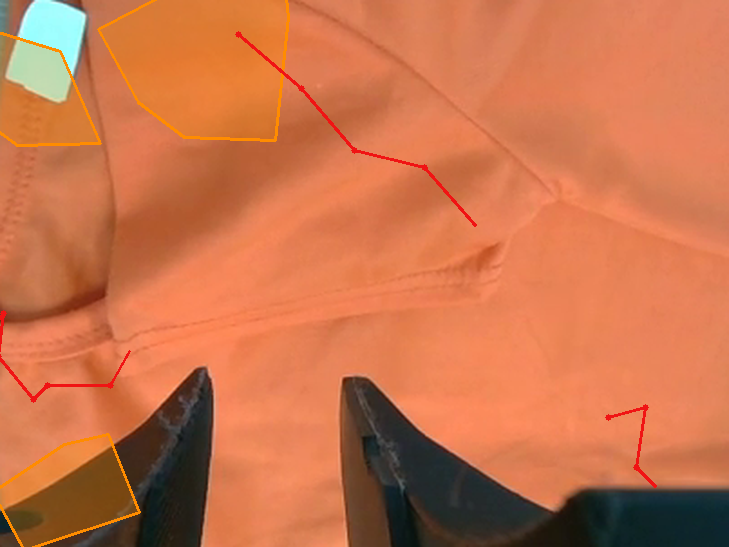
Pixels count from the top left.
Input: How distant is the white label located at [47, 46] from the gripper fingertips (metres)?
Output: around 0.126 metres
